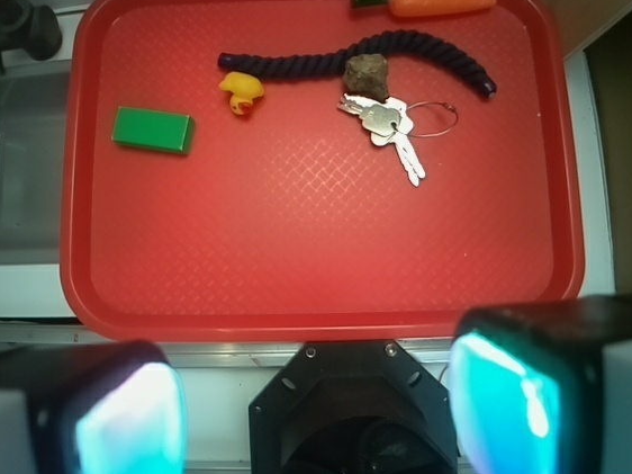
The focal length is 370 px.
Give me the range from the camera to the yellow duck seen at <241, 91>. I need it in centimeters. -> around 27.9 cm
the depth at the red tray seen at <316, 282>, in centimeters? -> around 28.9 cm
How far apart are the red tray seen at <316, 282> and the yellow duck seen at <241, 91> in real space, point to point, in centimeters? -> around 15.6 cm
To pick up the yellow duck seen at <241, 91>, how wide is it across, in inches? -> around 1.1 in
